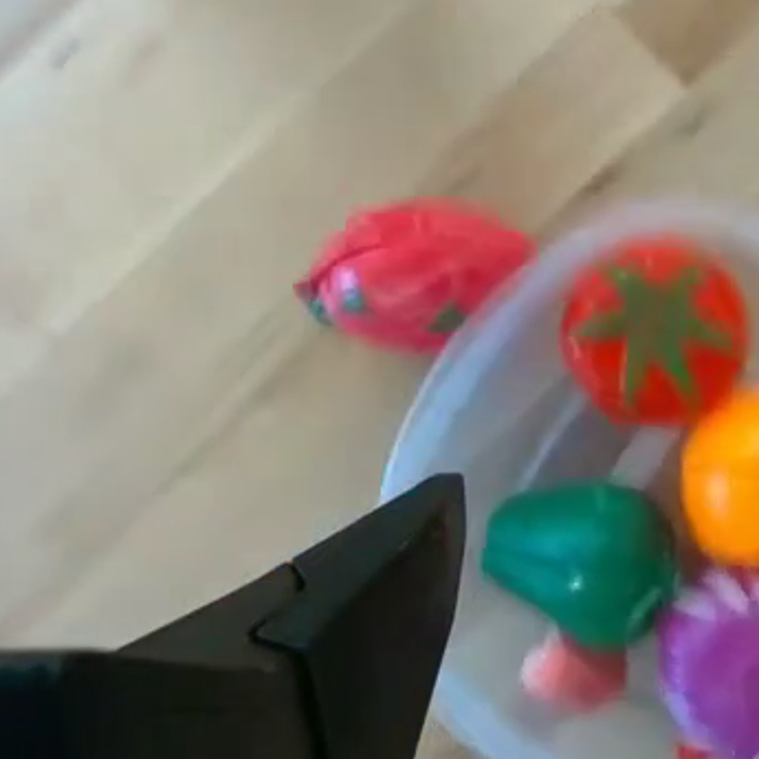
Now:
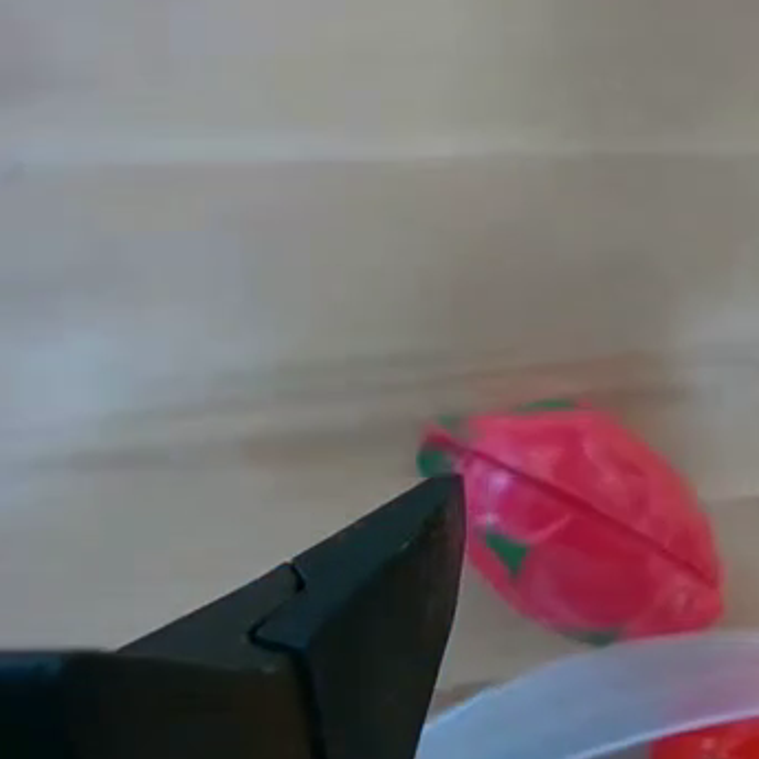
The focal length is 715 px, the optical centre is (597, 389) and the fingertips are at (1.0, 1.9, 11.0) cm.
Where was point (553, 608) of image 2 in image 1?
[425, 330]
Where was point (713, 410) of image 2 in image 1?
[511, 154]
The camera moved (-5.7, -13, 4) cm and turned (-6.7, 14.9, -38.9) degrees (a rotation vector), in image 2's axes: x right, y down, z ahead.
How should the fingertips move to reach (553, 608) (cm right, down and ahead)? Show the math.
Same point in image 1: (425, 330)
Lens distortion: small
Without the rotation = (425, 330) rotated by (6.7, -14.9, 38.9) degrees = (335, 69)
Shift in y = 69 - 608 = -539 px
Pixels from centre = 69 - 389 = -320 px
Depth = (focal length * move down - pixels from centre * move ahead) / shift = (715 * (-13) - (-320) * 4) / (-539) = (-9295 - (-1280)) / (-539) = -8015 / (-539) = 14.9 cm
Right of the camera = (x - centre x) * depth / focal length = (553 - 597) * 14.9 / 715 = -0.9 cm
Down from the camera = (y - centre y) * depth / focal length = (608 - 389) * 14.9 / 715 = 4.6 cm
Offset = (right, down, depth) - fingertips = (-0.9, 4.6, 14.9) - (1.0, 1.9, 11.0) = (-1.9, 2.7, 3.9) cm
Between the fingers? no
